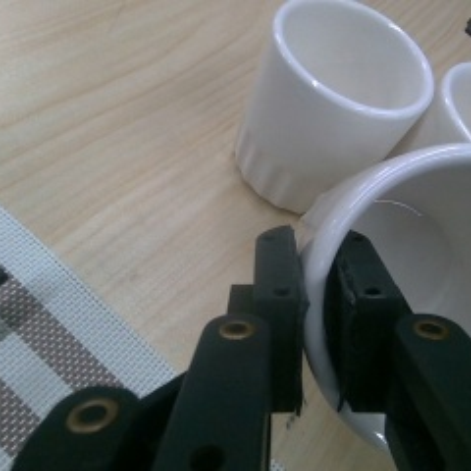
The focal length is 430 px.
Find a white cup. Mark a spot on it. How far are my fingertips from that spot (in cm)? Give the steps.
Where the fingertips would meet: at (305, 263), depth ≈ 11.4 cm
White cup: at (340, 48), depth ≈ 17.3 cm
Forward = object depth - fingertip depth = 17.3 - 11.4 = 5.9 cm
Right of the fingertips ≈ 1.9 cm
Down from the fingertips ≈ -8.4 cm
Total distance = √(forward² + right² + down²) = √(5.9² + 1.9² + (-8.4)²) = 10.4 cm
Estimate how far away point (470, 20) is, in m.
0.345
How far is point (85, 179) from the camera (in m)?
0.170
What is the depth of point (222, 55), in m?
0.232
